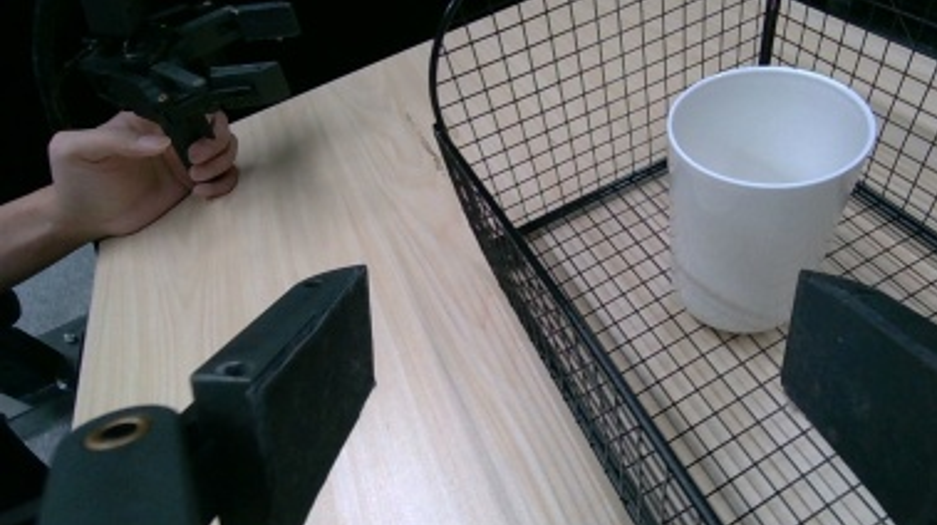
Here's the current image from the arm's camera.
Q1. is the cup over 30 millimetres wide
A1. yes

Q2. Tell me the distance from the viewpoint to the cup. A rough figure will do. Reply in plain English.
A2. Its depth is about 181 millimetres.

